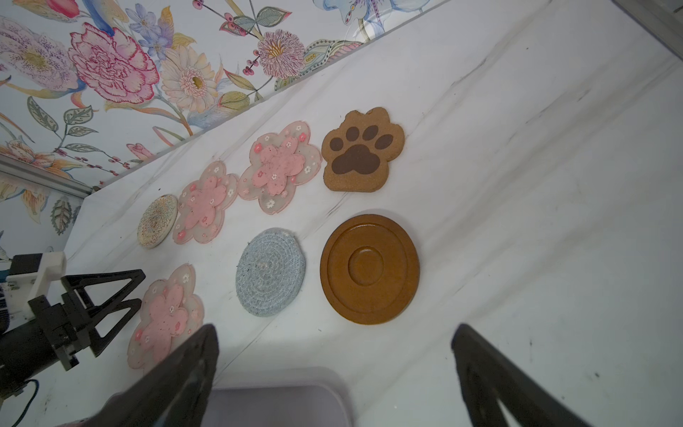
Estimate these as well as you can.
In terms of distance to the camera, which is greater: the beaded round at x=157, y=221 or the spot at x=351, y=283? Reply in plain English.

Given the beaded round at x=157, y=221 and the spot at x=351, y=283, the farther one from the lens is the beaded round at x=157, y=221.

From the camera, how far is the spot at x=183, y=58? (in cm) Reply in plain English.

The estimated depth of the spot at x=183, y=58 from the camera is 44.5cm.

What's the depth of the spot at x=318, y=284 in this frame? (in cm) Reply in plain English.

In camera coordinates, the spot at x=318, y=284 has a depth of 28.3cm.

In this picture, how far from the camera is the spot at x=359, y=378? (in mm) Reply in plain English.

From the lens, the spot at x=359, y=378 is about 230mm away.

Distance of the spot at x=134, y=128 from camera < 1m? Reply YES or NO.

YES

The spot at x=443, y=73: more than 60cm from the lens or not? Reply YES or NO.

NO

